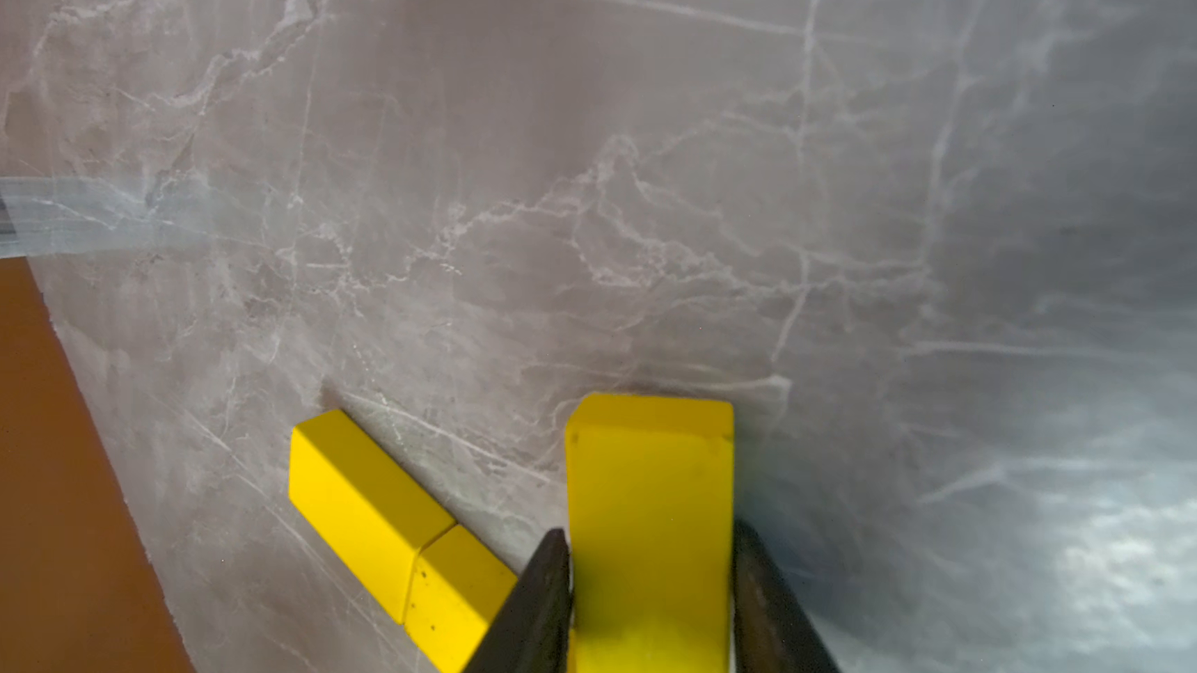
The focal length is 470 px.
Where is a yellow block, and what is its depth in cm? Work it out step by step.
Location: (649, 449)
Edges: (572, 555), (731, 555)
Apparent size = 731 - 572 = 159 px
Real size: about 3.0 cm
Distance = focal length * real size / apparent size = 470 * 3.0 / 159 = 8.9 cm
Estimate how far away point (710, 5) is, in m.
0.085
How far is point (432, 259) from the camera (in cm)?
13.0
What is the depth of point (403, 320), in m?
0.141
